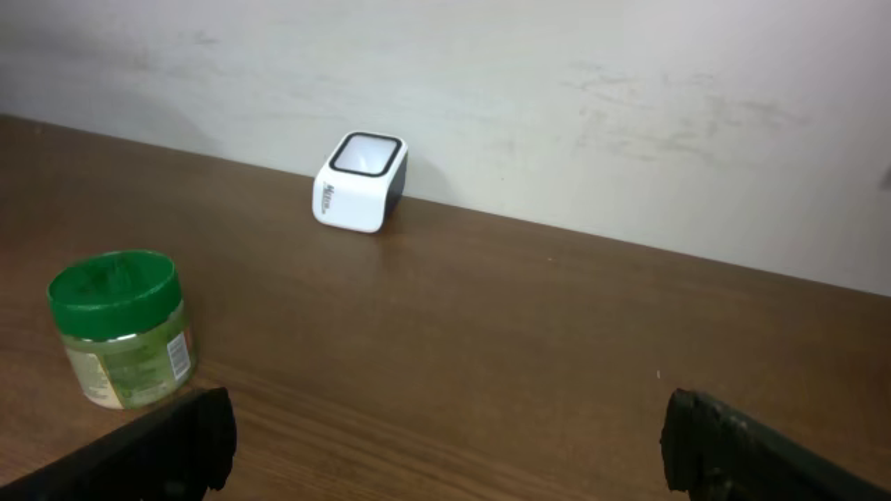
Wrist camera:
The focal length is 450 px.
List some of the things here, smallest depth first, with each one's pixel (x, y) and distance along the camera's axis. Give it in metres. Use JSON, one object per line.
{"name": "green lidded jar", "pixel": [121, 320], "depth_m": 0.260}
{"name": "white barcode scanner", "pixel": [362, 181], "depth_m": 0.526}

